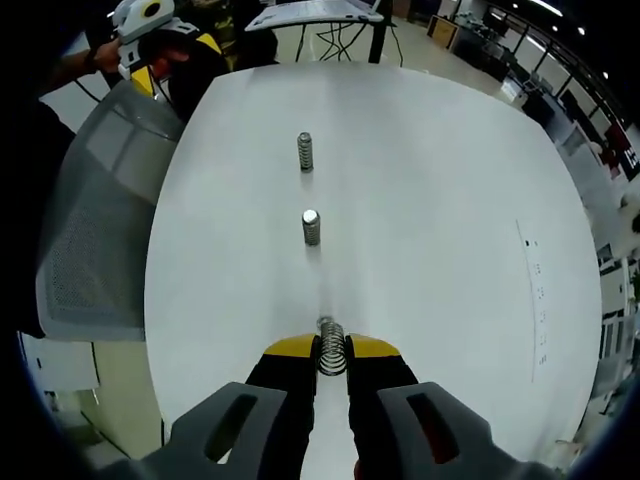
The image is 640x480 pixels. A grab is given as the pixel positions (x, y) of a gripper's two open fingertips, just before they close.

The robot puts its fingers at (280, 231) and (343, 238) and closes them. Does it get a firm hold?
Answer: Yes

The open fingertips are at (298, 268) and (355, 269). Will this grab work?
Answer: No

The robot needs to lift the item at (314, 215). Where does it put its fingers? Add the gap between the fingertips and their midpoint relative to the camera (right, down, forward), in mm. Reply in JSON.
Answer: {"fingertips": [[293, 254], [329, 209]], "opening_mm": 57, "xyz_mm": [-15, -13, 198]}

